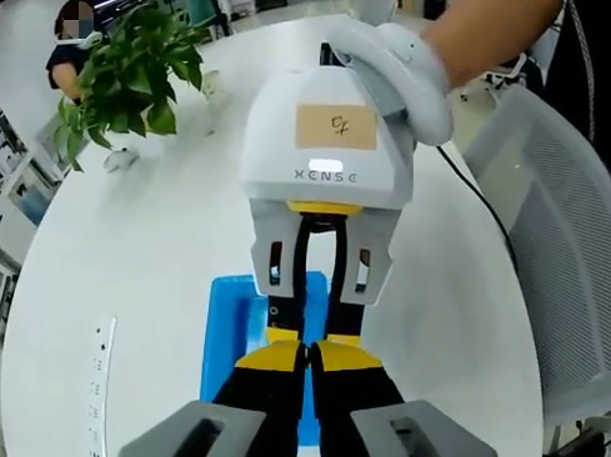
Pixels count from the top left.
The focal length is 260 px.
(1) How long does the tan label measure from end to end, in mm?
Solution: 26
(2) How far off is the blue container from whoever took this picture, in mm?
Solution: 293
